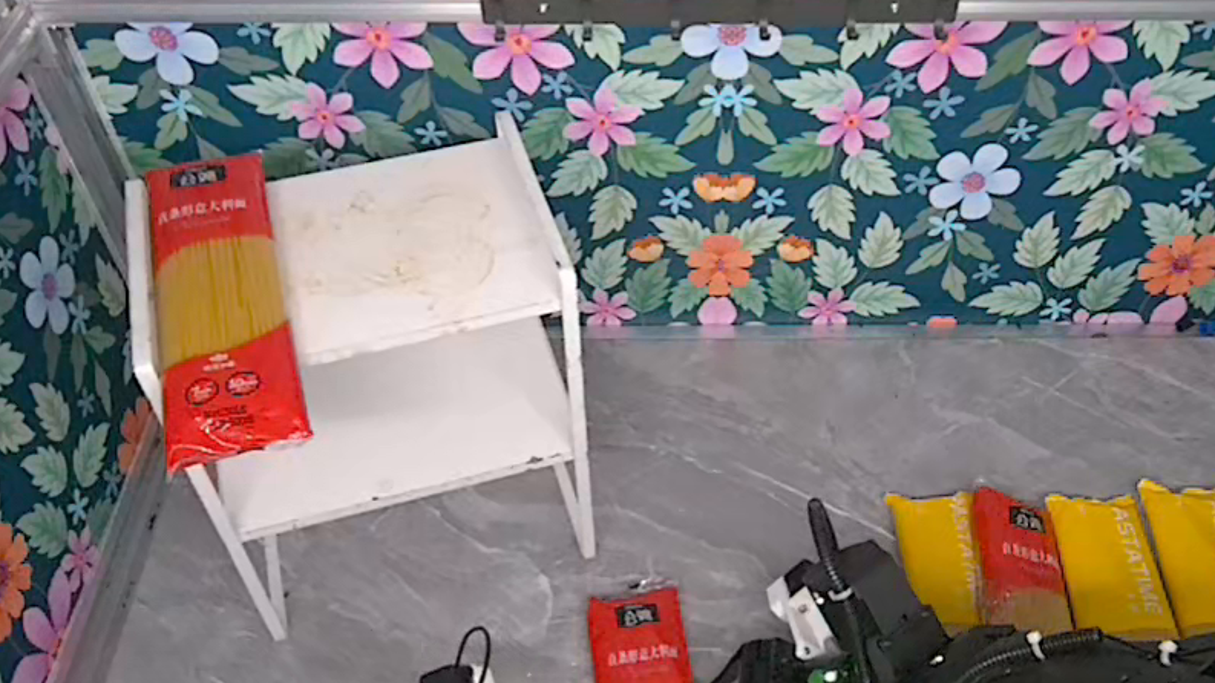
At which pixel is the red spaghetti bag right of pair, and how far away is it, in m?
(229, 363), 0.721 m
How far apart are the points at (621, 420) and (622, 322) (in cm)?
14.8
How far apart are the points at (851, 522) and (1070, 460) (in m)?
0.244
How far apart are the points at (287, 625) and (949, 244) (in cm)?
76.1
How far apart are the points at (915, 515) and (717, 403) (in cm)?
24.1
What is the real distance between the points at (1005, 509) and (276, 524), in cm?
64.0
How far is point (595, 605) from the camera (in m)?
1.001
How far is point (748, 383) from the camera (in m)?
1.210
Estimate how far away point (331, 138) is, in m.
1.083
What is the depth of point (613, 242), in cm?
118.5
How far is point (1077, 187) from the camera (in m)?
1.130
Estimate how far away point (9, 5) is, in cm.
93.5
